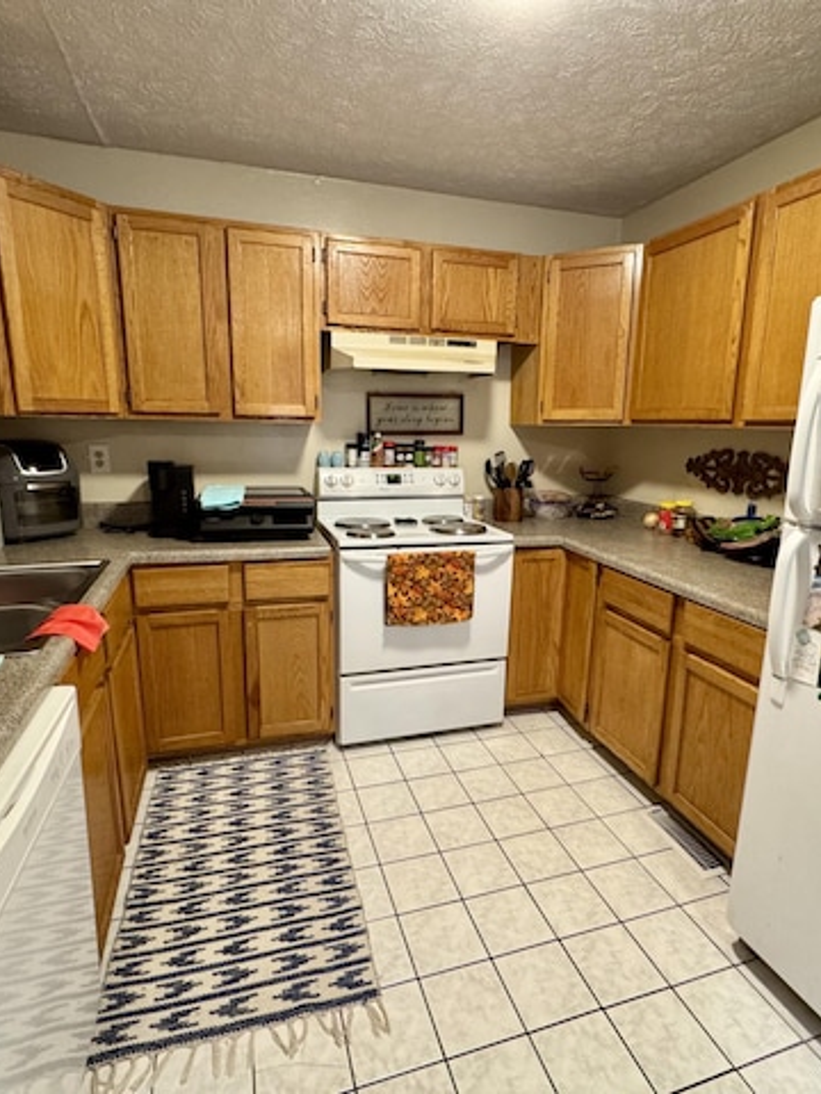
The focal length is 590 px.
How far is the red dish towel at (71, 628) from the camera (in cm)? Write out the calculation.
Endpoints: (43, 619), (105, 636)
True span ~ 14.6 cm
Span in pixels = sqrt((105 - 43)**2 + (636 - 619)**2) = 64 px
Depth = focal length * true span / span in pixels = 590 * 14.6 / 64 = 134.6 cm
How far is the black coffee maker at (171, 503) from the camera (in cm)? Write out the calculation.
Endpoints: (170, 460), (173, 538)
True span ~ 32.0 cm
Span in pixels = sqrt((173 - 170)**2 + (538 - 460)**2) = 78 px
Depth = focal length * true span / span in pixels = 590 * 32.0 / 78 = 242.1 cm
